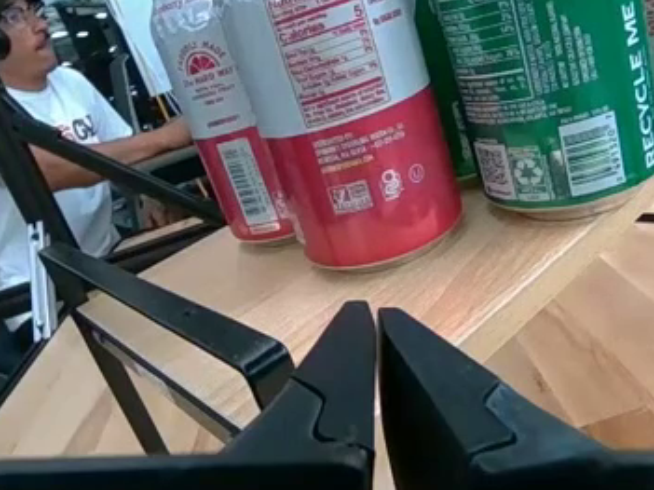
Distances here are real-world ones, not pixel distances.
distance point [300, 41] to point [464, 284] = 0.091 m
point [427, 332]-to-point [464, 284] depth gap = 0.102 m
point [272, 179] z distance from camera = 0.257 m
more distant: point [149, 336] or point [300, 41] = Point [149, 336]
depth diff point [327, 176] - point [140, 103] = -3.120 m
